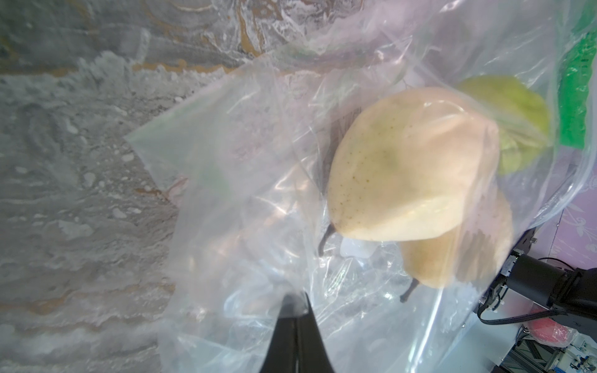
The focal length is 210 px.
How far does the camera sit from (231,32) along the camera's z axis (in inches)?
3.73

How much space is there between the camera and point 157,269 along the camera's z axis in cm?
10.6

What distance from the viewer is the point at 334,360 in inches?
8.16

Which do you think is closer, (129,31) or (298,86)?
(129,31)

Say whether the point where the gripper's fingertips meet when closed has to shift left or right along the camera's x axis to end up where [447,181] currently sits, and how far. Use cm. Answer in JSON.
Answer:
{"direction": "right", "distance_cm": 6.4}

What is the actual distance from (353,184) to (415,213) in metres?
0.031

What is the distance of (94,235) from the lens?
0.090 meters

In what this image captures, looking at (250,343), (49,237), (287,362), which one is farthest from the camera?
(250,343)

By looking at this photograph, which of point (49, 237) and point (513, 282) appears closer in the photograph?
point (49, 237)

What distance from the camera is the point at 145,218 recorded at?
0.098 metres

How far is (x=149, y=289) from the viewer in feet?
0.352

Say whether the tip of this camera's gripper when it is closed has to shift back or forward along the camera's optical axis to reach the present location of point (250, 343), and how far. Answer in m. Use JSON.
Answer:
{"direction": "forward", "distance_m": 0.052}

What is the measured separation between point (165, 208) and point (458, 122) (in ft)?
0.447

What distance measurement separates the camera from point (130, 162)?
3.54 inches

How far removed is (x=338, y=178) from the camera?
0.384ft

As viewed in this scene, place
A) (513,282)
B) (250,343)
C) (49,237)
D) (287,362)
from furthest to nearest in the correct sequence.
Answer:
(513,282)
(250,343)
(49,237)
(287,362)

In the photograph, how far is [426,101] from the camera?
9.4 centimetres

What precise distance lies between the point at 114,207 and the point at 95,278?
33 millimetres

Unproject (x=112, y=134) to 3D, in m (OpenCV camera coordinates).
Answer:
(-0.075, -0.018, 0.085)

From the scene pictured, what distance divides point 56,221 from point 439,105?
0.544 ft

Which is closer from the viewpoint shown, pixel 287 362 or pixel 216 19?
pixel 287 362

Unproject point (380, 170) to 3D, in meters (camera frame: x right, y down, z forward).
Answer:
(0.041, -0.006, 0.102)

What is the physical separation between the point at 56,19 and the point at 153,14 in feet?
0.096

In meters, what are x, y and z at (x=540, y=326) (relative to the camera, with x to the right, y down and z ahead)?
(0.755, 0.416, 0.645)

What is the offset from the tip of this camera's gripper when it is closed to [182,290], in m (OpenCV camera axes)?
(-0.063, 0.005, 0.020)

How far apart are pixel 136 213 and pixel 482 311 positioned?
563 mm

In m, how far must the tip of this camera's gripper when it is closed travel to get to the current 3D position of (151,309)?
0.079
